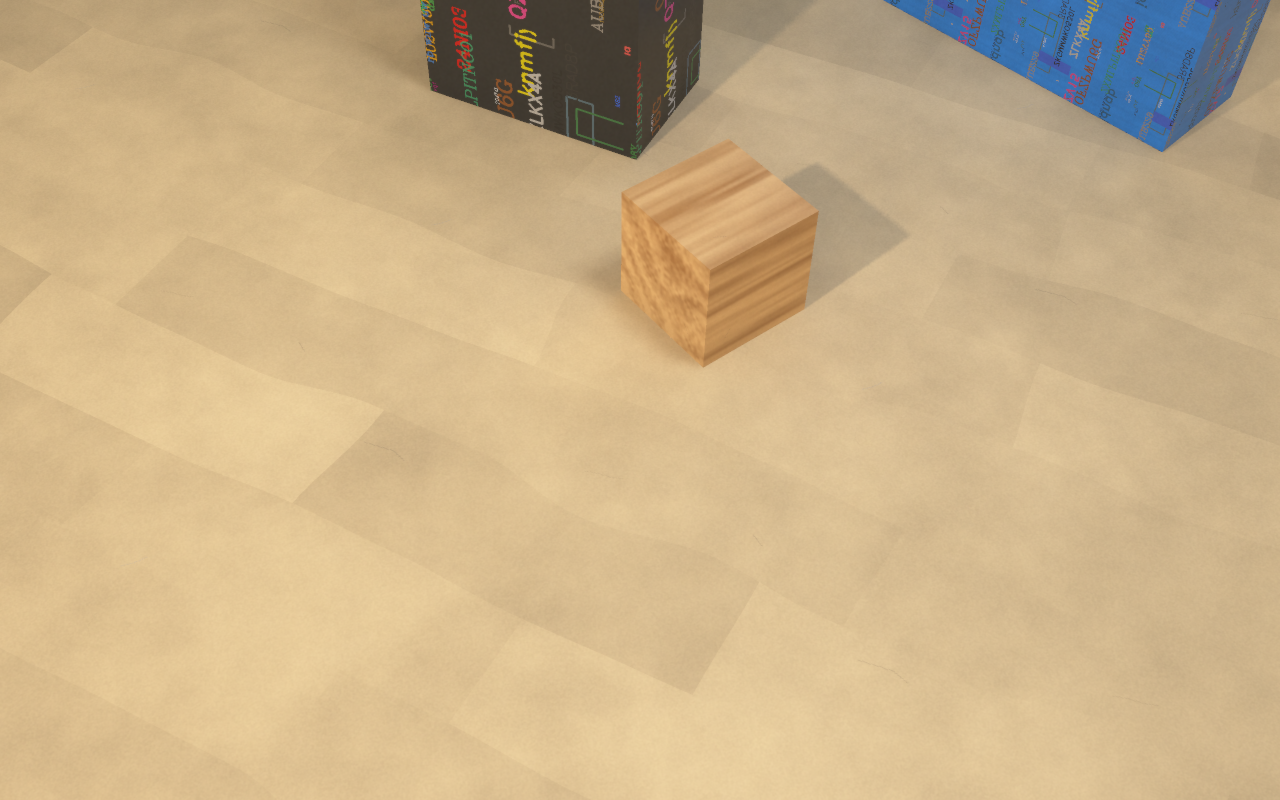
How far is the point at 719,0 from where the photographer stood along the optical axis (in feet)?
2.218

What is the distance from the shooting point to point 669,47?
0.586m

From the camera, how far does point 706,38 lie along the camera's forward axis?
2.152 feet

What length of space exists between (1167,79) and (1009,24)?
78 millimetres

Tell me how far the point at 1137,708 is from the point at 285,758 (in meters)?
0.259

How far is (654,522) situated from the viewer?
0.477 meters

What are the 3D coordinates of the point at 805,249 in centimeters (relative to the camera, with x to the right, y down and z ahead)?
(6.0, -5.5, 51.6)

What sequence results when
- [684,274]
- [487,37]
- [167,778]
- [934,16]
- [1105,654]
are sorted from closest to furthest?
[167,778], [1105,654], [684,274], [487,37], [934,16]

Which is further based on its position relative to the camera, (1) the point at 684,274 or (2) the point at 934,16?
(2) the point at 934,16

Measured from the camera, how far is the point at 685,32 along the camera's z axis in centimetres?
59.7

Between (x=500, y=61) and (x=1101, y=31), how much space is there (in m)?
0.254

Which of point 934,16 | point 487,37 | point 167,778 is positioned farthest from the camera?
point 934,16

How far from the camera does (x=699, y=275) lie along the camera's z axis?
19.38 inches

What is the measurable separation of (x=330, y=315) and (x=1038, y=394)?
0.266 metres

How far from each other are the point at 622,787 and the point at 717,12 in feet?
1.292

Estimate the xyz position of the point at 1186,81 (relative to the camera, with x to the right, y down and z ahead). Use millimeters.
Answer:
(224, -130, 579)

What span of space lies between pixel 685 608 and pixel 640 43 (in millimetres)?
231

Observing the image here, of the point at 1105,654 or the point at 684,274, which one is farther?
the point at 684,274

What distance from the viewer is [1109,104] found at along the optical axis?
0.613 m

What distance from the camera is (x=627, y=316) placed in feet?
1.769

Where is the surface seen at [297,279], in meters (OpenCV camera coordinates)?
(-0.133, -0.047, 0.550)

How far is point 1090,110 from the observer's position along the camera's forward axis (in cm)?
62.2
